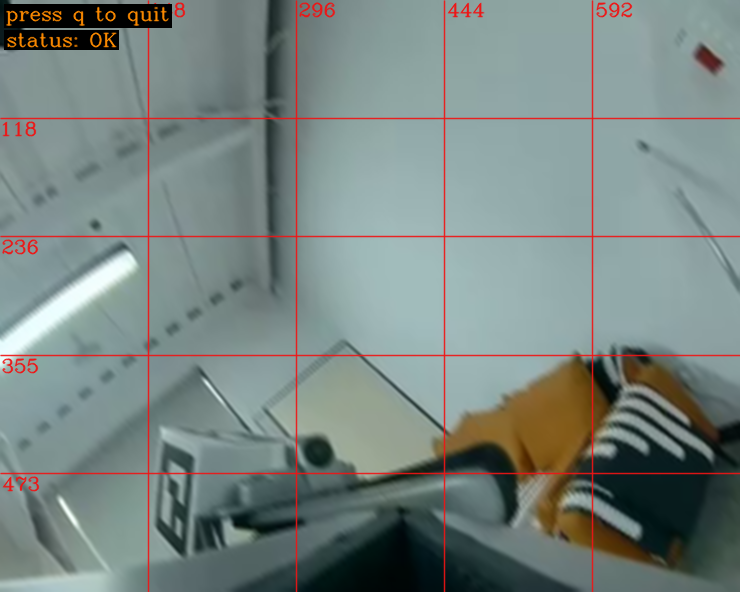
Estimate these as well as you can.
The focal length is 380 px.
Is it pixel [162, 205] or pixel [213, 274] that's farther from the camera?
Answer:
Pixel [213, 274]
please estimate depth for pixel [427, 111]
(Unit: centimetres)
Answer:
142 cm
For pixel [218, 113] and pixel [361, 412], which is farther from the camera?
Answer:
Pixel [361, 412]
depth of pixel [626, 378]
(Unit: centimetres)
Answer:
113 cm
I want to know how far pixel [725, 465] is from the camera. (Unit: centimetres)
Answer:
98 cm
